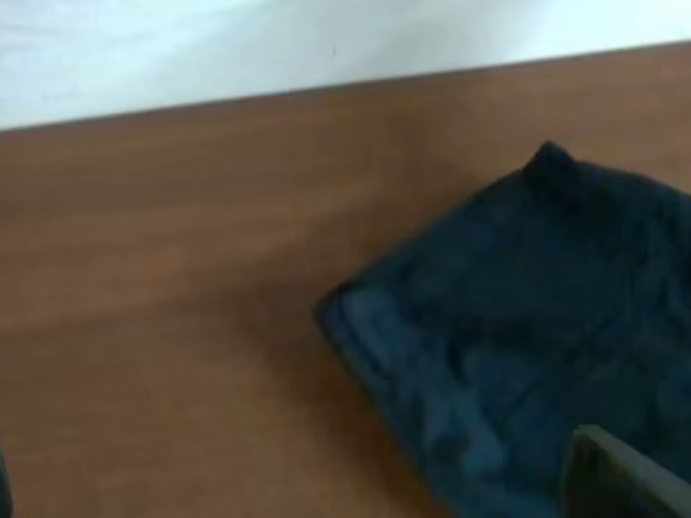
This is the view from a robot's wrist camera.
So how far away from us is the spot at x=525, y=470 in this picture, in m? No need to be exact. 0.37 m
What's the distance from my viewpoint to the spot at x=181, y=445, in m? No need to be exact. 0.40 m
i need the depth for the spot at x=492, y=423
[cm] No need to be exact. 39 cm
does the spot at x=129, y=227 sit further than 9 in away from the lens Yes
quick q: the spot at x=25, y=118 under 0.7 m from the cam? Yes
